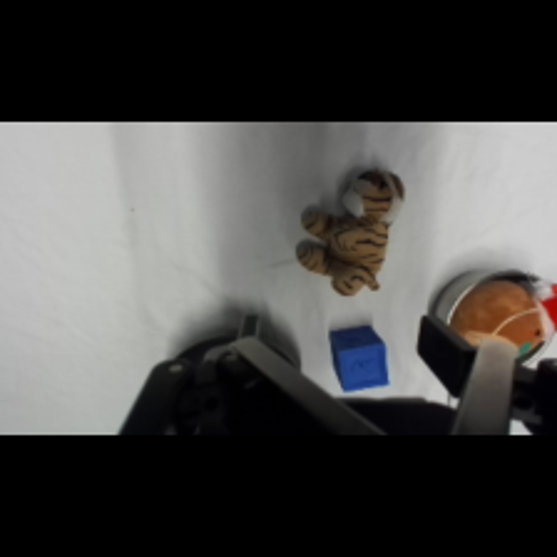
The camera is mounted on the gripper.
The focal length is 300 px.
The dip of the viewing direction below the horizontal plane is 75 degrees.
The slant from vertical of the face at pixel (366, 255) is 78 degrees.
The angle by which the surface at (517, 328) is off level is 10 degrees.
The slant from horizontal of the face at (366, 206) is 17 degrees.
